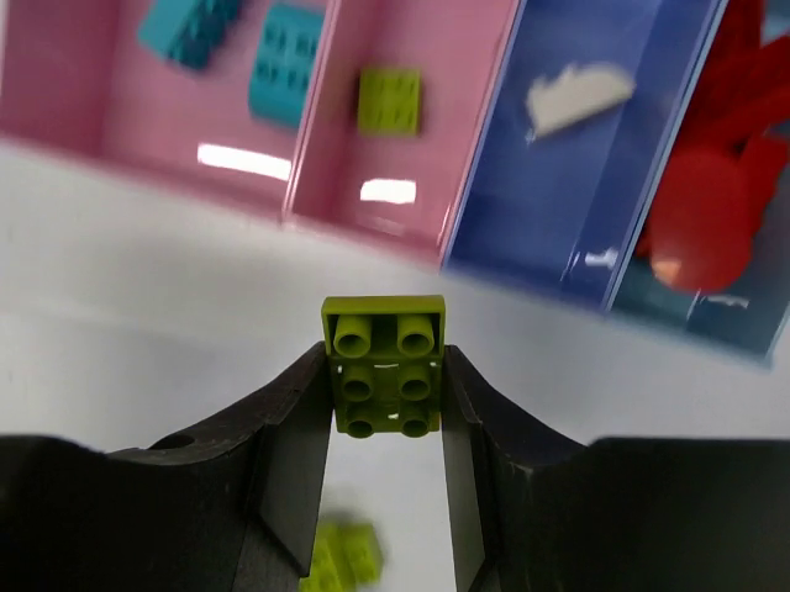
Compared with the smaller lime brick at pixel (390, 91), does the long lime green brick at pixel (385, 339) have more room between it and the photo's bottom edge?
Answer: No.
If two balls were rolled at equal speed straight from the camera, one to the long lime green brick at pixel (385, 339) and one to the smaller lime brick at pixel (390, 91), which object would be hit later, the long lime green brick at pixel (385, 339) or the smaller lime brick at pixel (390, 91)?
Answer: The smaller lime brick.
